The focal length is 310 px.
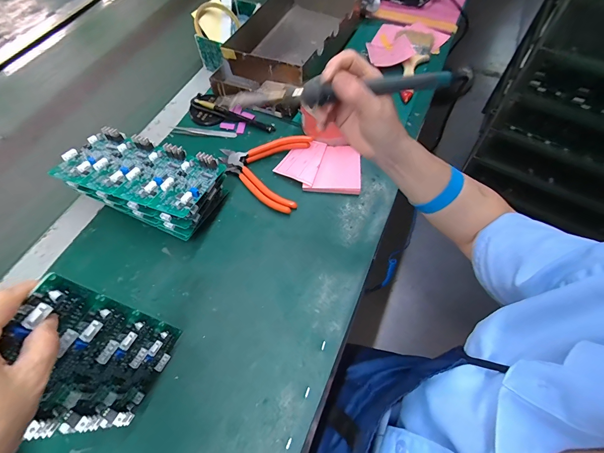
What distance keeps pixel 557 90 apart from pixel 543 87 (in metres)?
0.047

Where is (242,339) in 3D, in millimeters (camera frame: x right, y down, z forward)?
(-71, 135, 366)

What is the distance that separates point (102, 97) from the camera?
59.3 centimetres

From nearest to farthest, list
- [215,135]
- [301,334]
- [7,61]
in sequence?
[301,334], [215,135], [7,61]

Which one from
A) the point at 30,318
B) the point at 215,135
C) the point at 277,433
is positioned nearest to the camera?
the point at 30,318

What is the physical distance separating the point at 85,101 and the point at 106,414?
554mm

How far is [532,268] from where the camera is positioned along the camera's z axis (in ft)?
0.902

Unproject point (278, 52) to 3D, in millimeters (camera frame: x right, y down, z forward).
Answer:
(-46, -345, 605)

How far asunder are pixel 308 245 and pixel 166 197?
0.634 ft

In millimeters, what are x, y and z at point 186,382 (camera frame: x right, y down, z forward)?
(-130, 175, 345)

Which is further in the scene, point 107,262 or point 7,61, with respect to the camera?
point 7,61

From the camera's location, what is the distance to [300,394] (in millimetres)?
334

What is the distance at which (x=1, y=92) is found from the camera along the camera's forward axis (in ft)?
1.933

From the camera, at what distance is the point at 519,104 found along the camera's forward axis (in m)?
0.855

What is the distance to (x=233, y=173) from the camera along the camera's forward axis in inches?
18.78

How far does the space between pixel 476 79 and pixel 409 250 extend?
1260 mm

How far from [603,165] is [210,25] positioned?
1.124 m

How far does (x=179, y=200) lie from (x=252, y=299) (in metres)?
0.150

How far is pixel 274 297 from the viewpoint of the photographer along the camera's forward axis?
0.388m

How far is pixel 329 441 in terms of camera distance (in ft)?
1.342

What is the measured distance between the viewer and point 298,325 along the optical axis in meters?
0.370

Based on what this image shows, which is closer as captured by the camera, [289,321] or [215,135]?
[289,321]

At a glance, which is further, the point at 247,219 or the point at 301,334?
the point at 247,219
